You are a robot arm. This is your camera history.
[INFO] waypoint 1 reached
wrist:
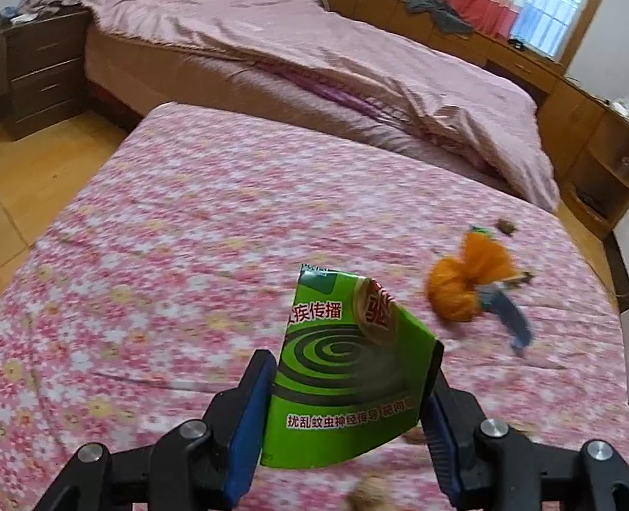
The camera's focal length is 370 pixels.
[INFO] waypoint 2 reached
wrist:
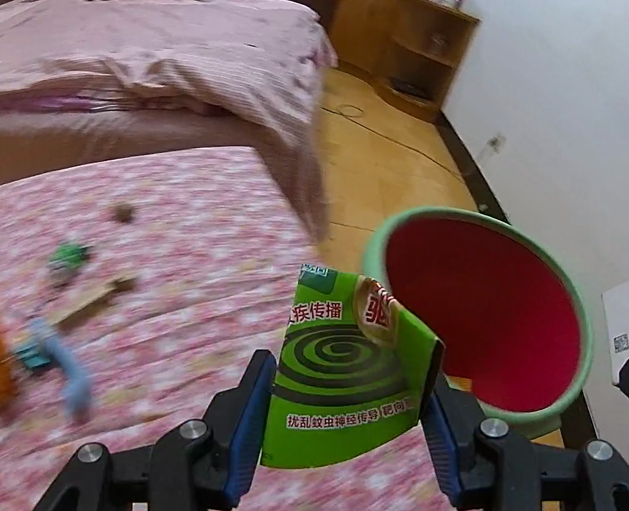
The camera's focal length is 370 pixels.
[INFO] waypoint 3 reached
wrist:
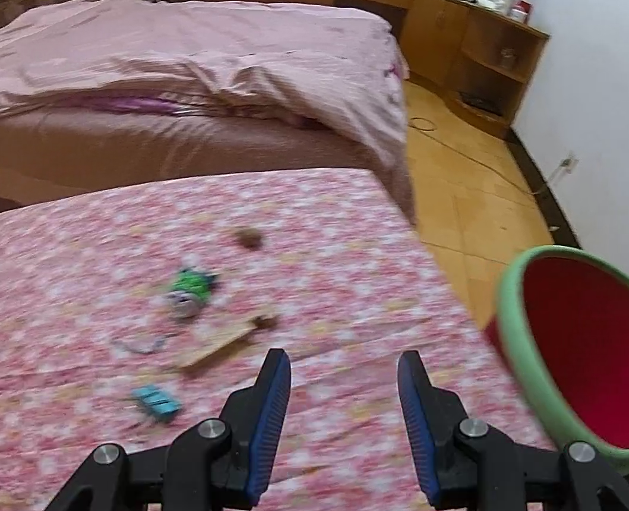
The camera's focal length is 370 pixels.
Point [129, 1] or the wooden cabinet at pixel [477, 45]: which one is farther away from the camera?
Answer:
the wooden cabinet at pixel [477, 45]
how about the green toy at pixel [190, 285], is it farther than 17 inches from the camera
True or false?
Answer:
false
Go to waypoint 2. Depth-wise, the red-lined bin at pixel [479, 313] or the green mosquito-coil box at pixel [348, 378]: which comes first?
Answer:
the green mosquito-coil box
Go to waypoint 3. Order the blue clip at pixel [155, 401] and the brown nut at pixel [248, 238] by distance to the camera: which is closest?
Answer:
the blue clip
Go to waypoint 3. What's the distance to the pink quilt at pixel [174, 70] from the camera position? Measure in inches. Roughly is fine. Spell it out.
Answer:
twenty-seven inches
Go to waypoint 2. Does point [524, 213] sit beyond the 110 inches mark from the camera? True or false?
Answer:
false
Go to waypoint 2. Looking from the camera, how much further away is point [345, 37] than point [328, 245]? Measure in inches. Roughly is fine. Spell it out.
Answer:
fifty-one inches
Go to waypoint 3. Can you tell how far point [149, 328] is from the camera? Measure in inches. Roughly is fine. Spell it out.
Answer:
nine inches
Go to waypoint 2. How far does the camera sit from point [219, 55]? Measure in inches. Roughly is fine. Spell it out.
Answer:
twenty-six inches
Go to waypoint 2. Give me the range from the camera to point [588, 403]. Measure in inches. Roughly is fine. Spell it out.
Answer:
twenty-nine inches
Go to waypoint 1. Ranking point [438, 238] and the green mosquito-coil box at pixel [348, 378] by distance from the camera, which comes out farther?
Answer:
point [438, 238]
